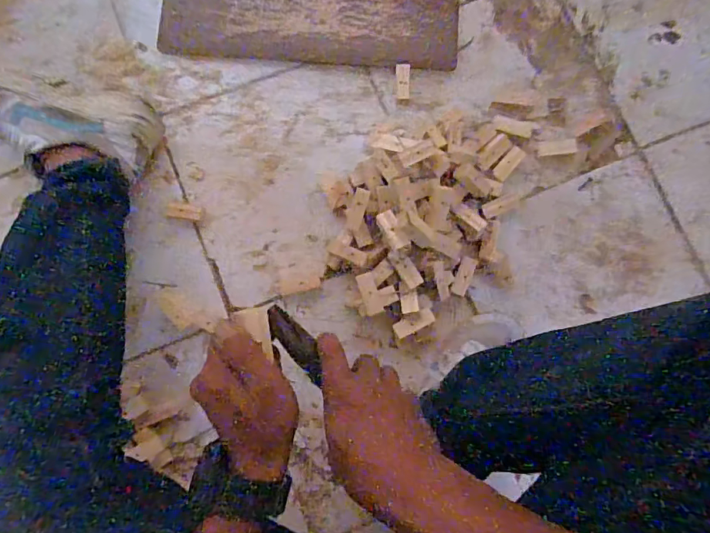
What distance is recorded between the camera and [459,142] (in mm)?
624

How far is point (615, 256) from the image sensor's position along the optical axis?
629mm

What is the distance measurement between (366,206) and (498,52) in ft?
1.013

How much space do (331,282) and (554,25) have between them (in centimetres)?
48.6

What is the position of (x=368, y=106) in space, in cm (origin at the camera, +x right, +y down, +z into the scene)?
(1.9, -22.5, 65.5)

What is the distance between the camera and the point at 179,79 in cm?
66.0

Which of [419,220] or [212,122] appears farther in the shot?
[212,122]

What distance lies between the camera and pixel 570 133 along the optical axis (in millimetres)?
641

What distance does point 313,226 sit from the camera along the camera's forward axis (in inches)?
24.73

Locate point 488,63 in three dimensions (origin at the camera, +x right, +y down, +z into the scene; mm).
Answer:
(190, -289, 663)

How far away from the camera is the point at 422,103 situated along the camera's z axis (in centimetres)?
64.7

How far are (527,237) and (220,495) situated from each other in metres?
0.492

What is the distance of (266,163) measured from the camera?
0.651 meters

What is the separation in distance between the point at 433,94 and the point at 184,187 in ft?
1.203

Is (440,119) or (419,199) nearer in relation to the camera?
(419,199)

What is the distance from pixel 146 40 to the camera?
666mm

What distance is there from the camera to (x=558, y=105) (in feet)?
2.123

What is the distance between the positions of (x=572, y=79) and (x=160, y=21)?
589mm

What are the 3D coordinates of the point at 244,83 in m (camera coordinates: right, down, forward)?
(-0.158, -0.260, 0.666)

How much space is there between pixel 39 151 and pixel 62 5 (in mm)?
292
